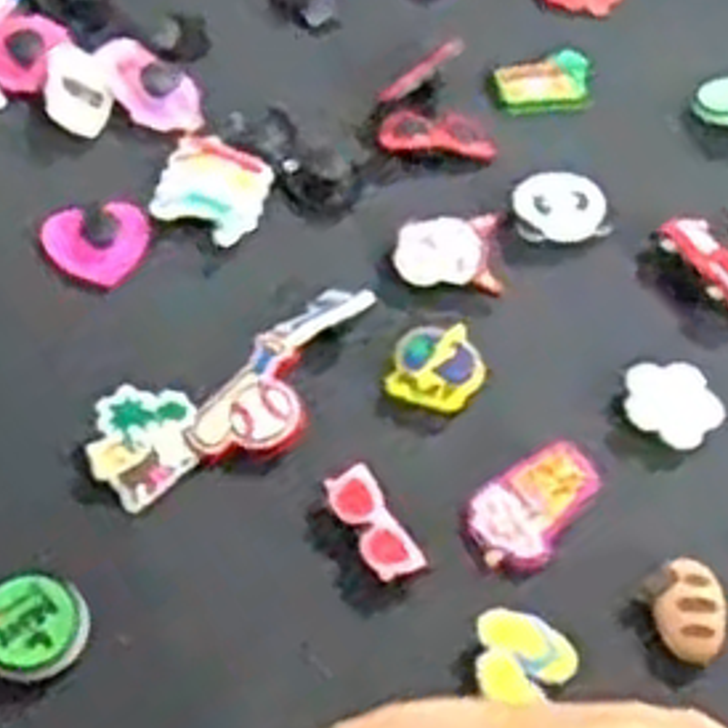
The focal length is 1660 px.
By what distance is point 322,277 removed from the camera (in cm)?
43.9

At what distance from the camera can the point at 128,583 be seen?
39.1 cm

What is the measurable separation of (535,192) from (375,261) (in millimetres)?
51

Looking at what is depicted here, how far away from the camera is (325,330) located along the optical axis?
1.411 ft

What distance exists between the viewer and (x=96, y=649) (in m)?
0.381

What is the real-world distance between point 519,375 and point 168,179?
0.109 m

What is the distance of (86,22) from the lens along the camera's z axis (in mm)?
483

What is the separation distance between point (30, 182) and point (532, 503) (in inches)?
6.39

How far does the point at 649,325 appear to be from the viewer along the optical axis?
447mm

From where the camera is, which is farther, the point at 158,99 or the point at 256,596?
the point at 158,99

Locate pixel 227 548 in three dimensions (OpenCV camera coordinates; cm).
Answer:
(-3.3, 4.4, 39.9)

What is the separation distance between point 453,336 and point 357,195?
2.12 inches

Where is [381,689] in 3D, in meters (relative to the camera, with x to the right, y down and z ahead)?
(0.004, 0.074, 0.385)

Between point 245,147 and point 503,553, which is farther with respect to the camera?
point 245,147

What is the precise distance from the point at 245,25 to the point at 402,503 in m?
0.166

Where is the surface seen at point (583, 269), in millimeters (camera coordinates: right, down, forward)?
(58, -25, 453)

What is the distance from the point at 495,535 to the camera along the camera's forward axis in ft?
1.334

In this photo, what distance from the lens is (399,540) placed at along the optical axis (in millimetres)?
398

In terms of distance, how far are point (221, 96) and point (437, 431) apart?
12.2 centimetres

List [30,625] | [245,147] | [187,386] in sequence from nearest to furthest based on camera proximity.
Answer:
[30,625]
[187,386]
[245,147]

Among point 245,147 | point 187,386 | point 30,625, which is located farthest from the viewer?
point 245,147

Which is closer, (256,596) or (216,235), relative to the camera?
(256,596)

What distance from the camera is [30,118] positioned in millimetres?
464
